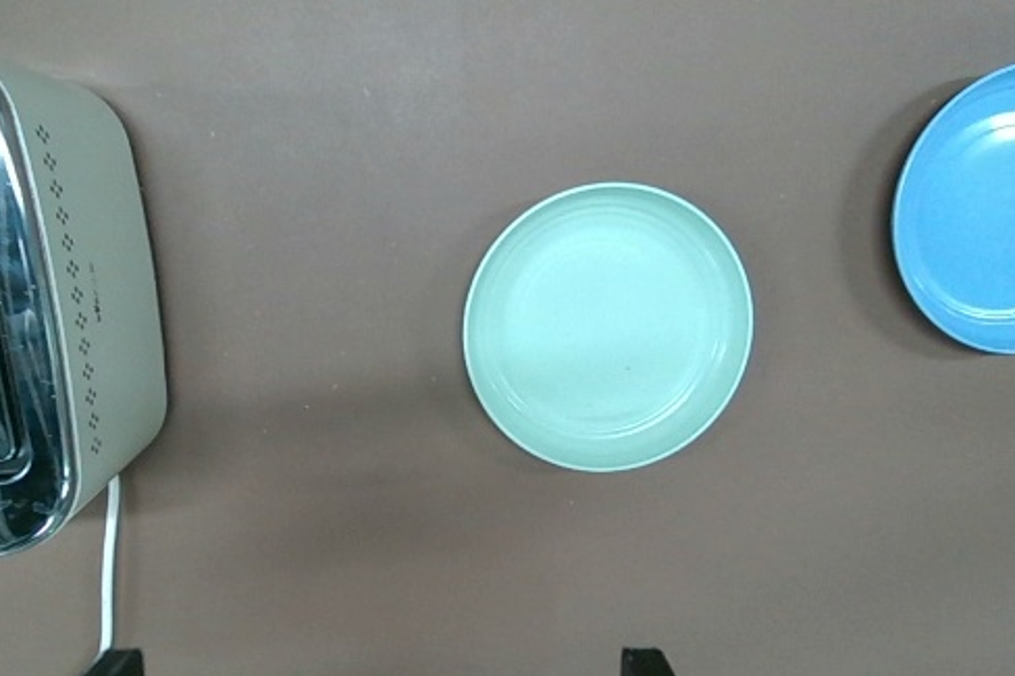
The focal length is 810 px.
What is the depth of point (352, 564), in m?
0.595
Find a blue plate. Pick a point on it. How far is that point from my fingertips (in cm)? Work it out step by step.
Where the fingertips would meet: pixel (386, 665), depth ≈ 16.4 cm
Blue plate: pixel (997, 190), depth ≈ 55.3 cm
Forward = object depth - fingertip depth = 55.3 - 16.4 = 38.9 cm
Right of the fingertips ≈ 39.8 cm
Down from the fingertips ≈ -18.0 cm
Straight-line distance = sqrt(forward^2 + right^2 + down^2) = sqrt(38.9^2 + 39.8^2 + (-18.0)^2) = 58.5 cm
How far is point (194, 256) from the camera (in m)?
0.548
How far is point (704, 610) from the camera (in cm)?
61.4
